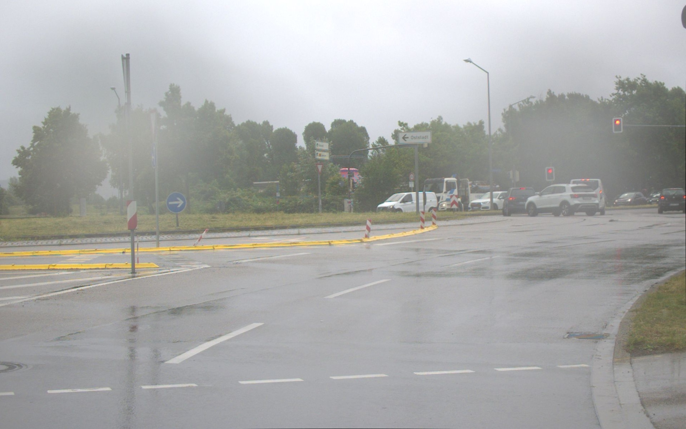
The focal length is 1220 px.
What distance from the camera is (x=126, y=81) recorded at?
20759mm

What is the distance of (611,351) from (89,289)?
29.4ft

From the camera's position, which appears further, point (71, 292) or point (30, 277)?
point (30, 277)

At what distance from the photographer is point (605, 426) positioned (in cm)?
784

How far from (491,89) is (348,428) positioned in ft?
126

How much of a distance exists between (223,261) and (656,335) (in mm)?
12820

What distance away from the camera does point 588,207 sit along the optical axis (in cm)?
5823

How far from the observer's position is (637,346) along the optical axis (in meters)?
11.1

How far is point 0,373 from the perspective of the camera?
9.86 metres

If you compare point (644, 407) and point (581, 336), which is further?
point (581, 336)

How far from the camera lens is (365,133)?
45764 mm

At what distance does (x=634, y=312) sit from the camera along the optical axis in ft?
47.3

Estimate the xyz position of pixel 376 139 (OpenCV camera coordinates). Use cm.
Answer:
(133, -260, 4564)

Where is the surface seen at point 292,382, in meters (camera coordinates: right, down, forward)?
(-0.38, 1.33, 9.55)

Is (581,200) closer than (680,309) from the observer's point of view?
No

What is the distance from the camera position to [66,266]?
71.7 ft

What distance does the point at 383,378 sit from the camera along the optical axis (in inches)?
379

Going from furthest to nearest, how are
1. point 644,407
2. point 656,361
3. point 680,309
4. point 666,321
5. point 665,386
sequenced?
point 680,309
point 666,321
point 656,361
point 665,386
point 644,407

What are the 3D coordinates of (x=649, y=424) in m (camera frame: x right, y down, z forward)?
(2.01, 1.39, 7.98)

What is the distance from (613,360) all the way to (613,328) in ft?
7.58

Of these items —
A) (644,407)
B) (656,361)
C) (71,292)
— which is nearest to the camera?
(644,407)

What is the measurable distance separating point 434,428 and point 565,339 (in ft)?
16.3

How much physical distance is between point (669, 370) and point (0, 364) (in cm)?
559
